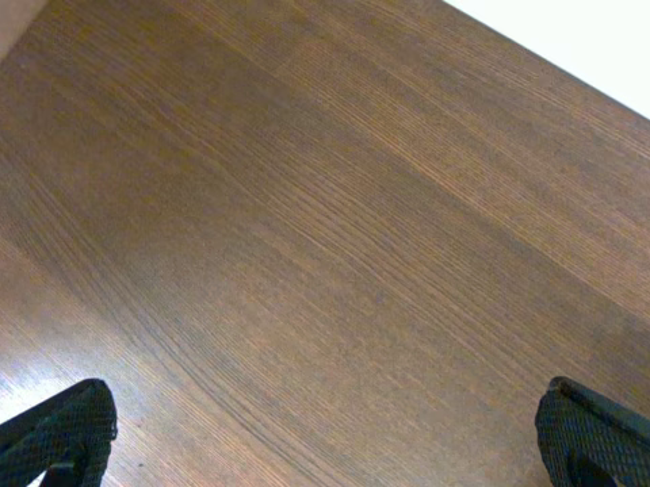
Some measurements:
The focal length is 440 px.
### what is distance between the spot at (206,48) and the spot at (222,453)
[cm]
37.7 cm

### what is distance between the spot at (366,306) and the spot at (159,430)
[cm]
21.1 cm

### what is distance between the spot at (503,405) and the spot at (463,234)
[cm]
14.3 cm

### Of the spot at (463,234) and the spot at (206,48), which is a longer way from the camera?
The spot at (206,48)

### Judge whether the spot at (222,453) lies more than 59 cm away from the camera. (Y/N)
N

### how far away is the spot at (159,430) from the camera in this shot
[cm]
38.5 cm

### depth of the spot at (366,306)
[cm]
37.7 cm

